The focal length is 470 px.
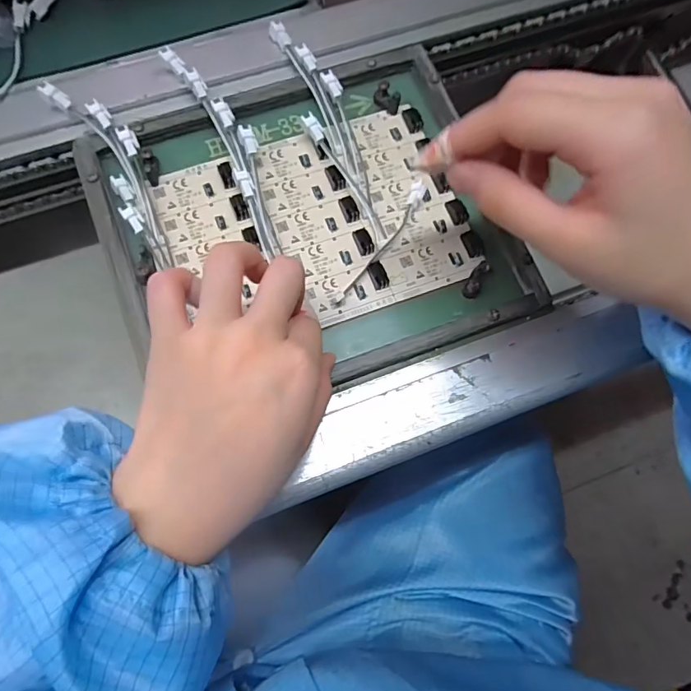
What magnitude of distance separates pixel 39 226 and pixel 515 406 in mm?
504

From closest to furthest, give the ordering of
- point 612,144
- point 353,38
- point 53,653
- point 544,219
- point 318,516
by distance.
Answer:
point 53,653, point 612,144, point 544,219, point 353,38, point 318,516

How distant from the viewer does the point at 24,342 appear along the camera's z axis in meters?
0.369

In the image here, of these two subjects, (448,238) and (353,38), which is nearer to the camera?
(448,238)

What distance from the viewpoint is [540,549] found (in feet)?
1.484

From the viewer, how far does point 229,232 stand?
0.292 metres

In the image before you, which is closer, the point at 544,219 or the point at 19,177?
the point at 544,219

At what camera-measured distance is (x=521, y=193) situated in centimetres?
20.3

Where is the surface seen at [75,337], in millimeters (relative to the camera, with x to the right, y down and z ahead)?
(-228, -6, 379)

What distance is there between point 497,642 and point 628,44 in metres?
0.520

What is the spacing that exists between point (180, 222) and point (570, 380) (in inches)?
9.96

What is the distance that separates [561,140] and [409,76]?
0.602 ft

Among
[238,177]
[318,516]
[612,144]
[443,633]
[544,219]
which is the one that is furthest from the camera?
[318,516]

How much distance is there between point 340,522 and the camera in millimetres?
478

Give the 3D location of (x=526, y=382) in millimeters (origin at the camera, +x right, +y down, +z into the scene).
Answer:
(104, 22, 275)

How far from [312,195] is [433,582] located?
341 mm

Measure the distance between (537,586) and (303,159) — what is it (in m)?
0.419

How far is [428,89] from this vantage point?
328mm

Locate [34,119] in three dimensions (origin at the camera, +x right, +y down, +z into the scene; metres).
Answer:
(-0.196, -0.142, 0.290)

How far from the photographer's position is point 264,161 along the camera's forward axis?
1.010ft

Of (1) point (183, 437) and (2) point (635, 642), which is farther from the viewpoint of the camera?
(2) point (635, 642)

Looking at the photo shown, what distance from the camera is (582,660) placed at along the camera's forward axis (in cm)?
93.4

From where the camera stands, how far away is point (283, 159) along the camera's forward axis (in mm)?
310
